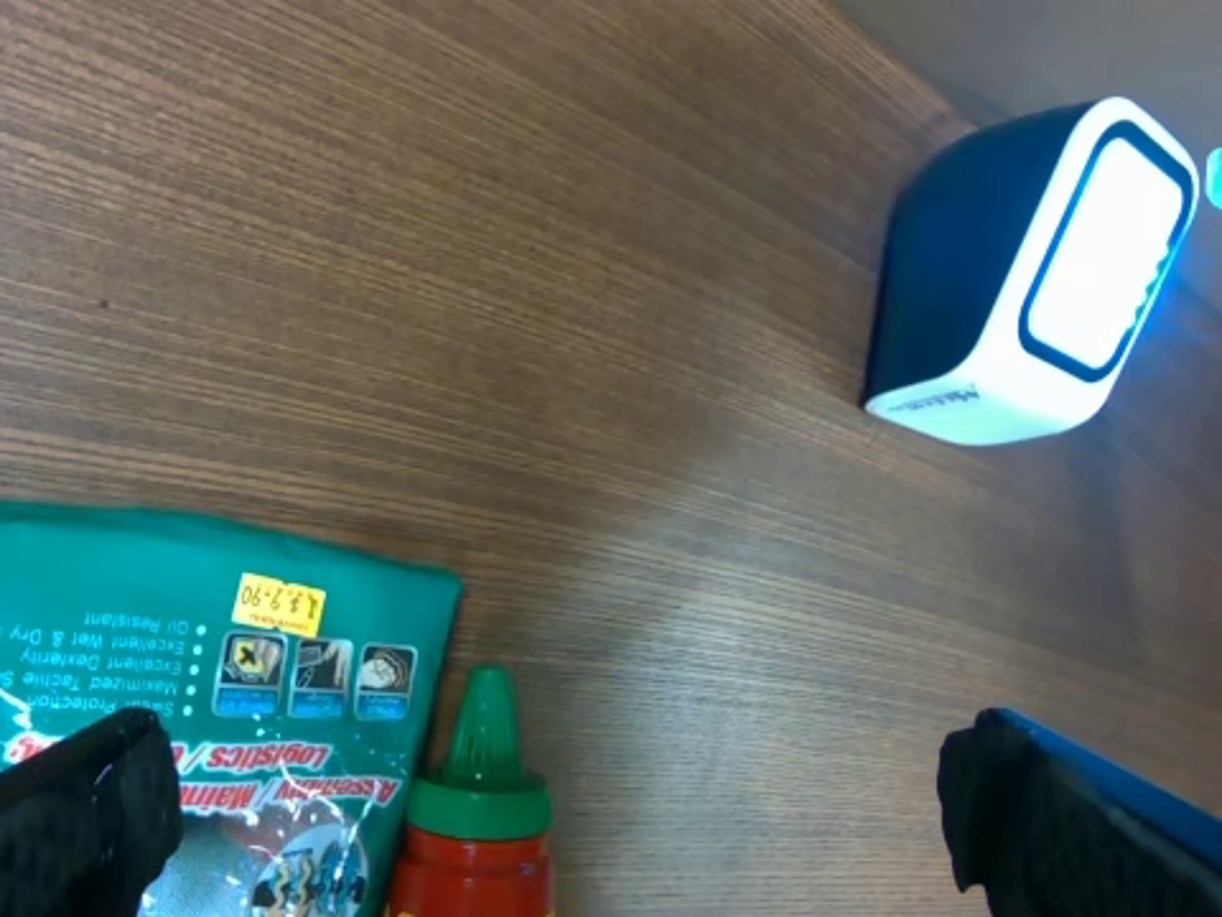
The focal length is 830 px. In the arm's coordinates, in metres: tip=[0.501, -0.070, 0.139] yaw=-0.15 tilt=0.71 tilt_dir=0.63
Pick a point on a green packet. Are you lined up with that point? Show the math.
Green packet: at (29, 615)
Spot straight below the gripper: (296, 602)
Gap right in the picture ~ -0.057 m
Gap up in the picture ~ 0.001 m
Picture right, in the arm's axes = (cos(yaw), sin(yaw)) = (cos(-0.15), sin(-0.15)) = (0.989, -0.149)
Picture up, in the arm's axes = (-sin(yaw), cos(yaw)) = (0.149, 0.989)
Move = gap right * picture right + gap up * picture up = -0.057 * (0.989, -0.149) + 0.001 * (0.149, 0.989) = (-0.056, 0.009) m
Target = tip + move = (0.501, -0.070) + (-0.056, 0.009) = (0.445, -0.061) m
Distance to move = sqrt((-0.056)**2 + 0.009**2) = 0.057 m
Lined up (within 0.02 m)? 0.057 >= 0.02, so no
